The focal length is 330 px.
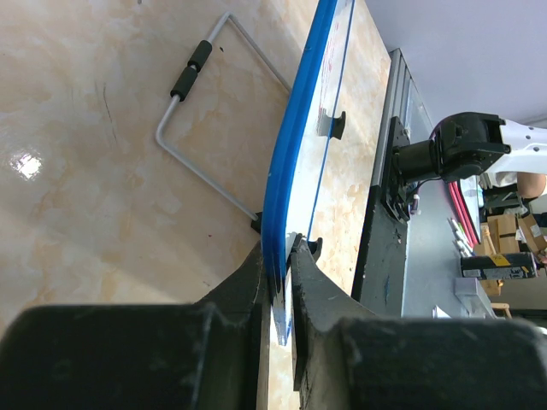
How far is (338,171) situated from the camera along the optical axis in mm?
406

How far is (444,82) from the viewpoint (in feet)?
2.416

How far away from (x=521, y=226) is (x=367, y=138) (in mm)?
3913

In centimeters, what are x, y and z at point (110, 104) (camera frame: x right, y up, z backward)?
(-9.7, 5.9, -19.3)

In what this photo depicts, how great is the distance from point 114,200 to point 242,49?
7.31 inches

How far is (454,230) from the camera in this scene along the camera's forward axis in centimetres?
83.4

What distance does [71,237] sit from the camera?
0.166 metres

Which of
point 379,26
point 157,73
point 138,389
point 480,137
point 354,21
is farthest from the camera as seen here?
point 379,26

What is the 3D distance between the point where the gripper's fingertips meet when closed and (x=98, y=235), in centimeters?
10.0

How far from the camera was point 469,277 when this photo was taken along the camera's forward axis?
0.784 metres

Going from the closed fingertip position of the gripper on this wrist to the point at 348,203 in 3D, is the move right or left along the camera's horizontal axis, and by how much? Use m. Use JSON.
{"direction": "right", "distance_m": 0.086}

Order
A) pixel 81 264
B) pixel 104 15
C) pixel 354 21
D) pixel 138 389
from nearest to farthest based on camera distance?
pixel 138 389, pixel 81 264, pixel 104 15, pixel 354 21

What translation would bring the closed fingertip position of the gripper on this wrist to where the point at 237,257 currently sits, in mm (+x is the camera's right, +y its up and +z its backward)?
(-32, -20, -103)

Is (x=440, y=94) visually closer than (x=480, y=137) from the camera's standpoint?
No

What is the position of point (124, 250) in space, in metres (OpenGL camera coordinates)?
(-0.086, -0.025, -0.186)

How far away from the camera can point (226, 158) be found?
259 mm

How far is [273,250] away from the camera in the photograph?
4.04 inches

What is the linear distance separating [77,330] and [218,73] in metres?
0.265

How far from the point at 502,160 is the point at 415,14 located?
36.3 cm

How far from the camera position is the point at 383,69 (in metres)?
0.615

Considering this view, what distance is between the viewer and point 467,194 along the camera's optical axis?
3.138ft

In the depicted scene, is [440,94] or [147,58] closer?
[147,58]

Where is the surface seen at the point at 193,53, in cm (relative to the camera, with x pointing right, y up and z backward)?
(-6.2, 11.2, -24.5)

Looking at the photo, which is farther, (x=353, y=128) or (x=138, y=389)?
(x=353, y=128)

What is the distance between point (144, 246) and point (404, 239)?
442mm

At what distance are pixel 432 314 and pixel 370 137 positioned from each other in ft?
1.118

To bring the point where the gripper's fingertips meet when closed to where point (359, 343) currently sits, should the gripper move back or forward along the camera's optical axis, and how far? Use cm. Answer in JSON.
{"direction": "back", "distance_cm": 11.3}
